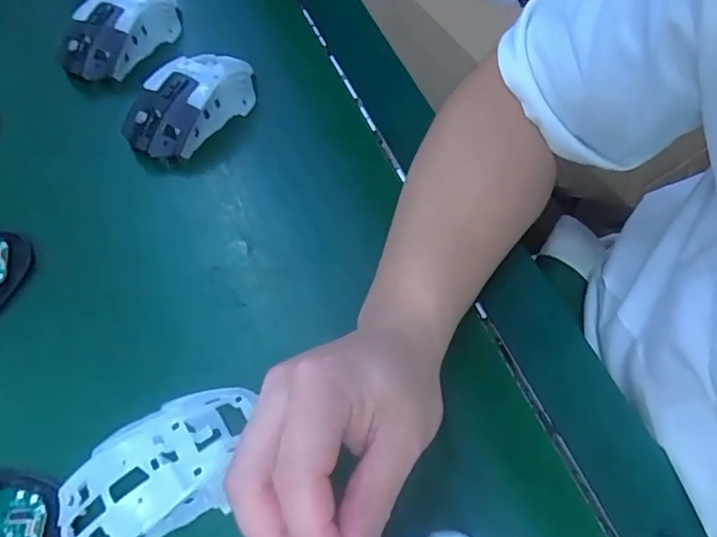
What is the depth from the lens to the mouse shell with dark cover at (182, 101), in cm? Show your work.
Edges: (131, 148), (246, 61)
True size parallel to the image plane: about 11.3 cm
Size in pixels = sqrt((246 - 131)^2 + (148 - 61)^2) = 144 px
Focal length: about 560 px
Depth = focal length * true size / size in pixels = 560 * 11.3 / 144 = 43.9 cm
